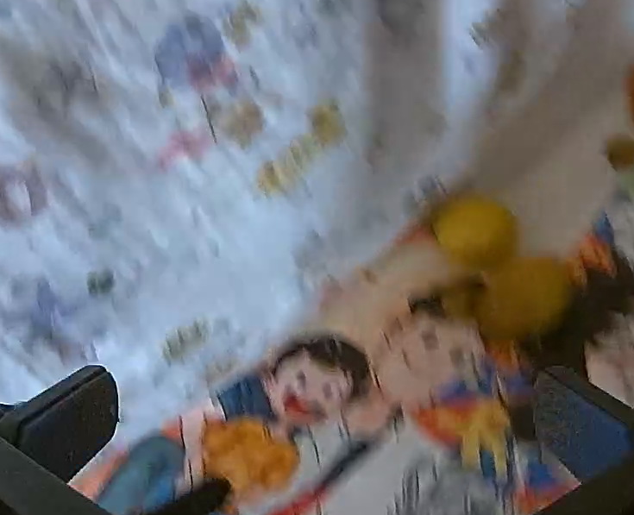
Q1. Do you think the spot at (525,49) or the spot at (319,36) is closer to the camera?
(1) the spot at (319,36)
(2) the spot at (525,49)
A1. 1

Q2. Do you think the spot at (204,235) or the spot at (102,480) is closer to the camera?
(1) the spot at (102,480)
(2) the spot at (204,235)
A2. 2

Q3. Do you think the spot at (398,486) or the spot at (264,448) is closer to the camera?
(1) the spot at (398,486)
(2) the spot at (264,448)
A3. 1

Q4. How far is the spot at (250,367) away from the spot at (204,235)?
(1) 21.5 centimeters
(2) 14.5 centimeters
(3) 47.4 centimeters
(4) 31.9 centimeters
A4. 2

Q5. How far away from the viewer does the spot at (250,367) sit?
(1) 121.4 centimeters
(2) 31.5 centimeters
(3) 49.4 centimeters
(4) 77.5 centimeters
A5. 3

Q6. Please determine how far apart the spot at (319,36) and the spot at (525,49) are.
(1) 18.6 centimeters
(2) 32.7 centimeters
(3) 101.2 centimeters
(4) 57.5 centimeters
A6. 1

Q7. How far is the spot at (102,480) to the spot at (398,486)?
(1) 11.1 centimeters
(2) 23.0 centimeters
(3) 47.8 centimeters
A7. 2

